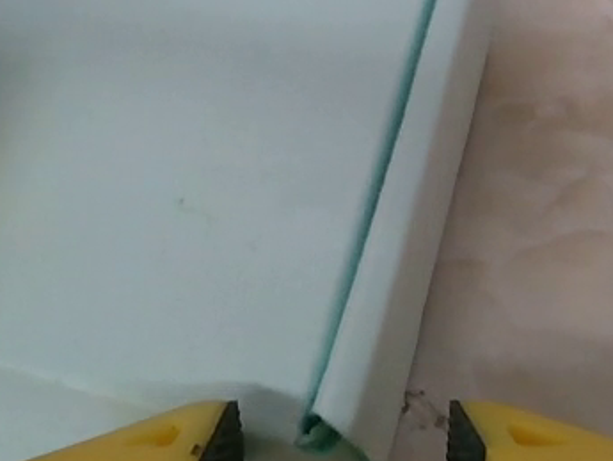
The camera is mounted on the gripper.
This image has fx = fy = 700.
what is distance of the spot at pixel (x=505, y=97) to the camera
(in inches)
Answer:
~6.1 inches.
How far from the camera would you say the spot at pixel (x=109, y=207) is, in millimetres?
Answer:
~117 millimetres.
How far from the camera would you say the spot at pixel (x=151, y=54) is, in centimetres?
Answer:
~13.1 centimetres.
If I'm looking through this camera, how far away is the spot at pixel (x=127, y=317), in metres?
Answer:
~0.108 metres.
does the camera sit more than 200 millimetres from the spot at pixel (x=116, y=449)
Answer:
No.
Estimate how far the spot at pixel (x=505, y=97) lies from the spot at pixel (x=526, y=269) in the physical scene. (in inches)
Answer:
~1.7 inches.
